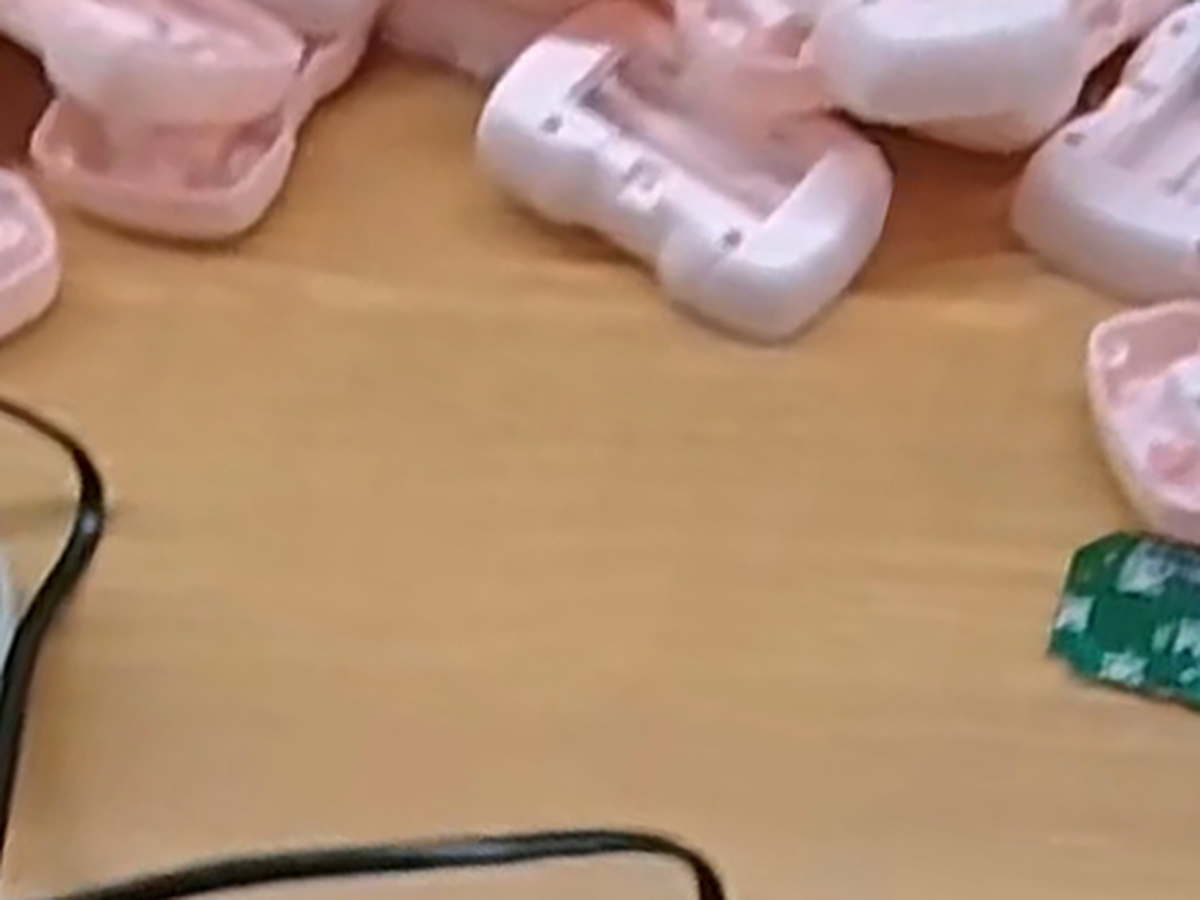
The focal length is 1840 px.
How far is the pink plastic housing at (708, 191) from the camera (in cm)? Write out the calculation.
Edges: (509, 65), (858, 274)
Real span ≈ 9.0 cm
Apparent span = √((858 − 509)² + (274 − 65)²) = 407 px
Distance = focal length × real span ÷ apparent span = 1840 × 9.0 ÷ 407 = 40.7 cm
